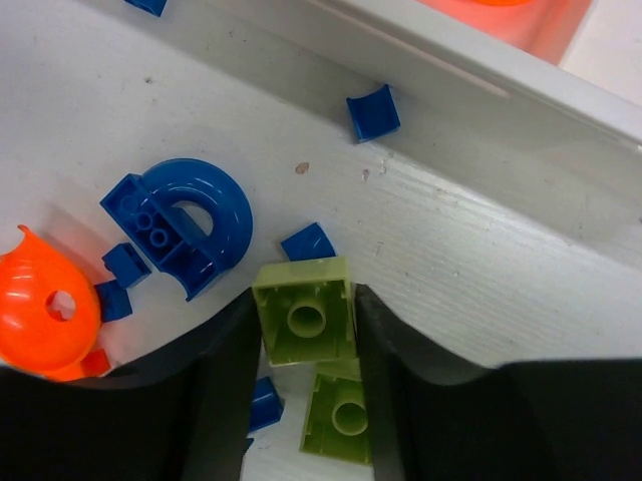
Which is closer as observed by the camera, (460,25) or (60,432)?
(60,432)

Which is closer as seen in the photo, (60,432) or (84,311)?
(60,432)

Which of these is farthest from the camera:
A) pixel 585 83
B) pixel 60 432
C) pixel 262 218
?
pixel 262 218

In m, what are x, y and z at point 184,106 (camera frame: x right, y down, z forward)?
(-0.055, -0.054, 0.155)

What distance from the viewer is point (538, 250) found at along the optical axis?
150mm

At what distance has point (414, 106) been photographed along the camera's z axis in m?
0.149

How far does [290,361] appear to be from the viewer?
0.444 ft

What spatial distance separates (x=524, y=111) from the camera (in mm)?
104

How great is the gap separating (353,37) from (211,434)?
0.108m

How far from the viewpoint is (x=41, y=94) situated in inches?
6.25

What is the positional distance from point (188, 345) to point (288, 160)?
0.283 feet

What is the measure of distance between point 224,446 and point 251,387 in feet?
0.101

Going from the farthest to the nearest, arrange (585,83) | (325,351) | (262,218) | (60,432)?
(262,218), (325,351), (585,83), (60,432)

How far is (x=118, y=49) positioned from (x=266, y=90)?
0.062 m

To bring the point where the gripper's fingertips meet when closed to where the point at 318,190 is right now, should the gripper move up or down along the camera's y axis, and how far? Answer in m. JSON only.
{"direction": "up", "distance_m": 0.040}

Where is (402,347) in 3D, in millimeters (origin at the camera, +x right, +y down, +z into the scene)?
(17, 23, 87)

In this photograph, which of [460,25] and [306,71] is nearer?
[460,25]

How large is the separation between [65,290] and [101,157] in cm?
5.4

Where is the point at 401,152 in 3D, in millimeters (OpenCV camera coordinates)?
(30, -35, 151)

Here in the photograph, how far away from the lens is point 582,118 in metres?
0.089

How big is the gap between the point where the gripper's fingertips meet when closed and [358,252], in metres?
0.025

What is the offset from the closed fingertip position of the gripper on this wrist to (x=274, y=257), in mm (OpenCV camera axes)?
(-14, -14, 8)

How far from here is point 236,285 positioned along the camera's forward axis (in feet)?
0.522

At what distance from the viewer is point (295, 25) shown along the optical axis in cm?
12.8

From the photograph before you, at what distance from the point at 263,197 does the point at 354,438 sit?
95mm

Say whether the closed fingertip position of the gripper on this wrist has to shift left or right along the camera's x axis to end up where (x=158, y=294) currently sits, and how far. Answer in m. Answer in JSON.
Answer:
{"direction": "left", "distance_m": 0.062}

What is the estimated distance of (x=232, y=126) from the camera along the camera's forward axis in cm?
15.5
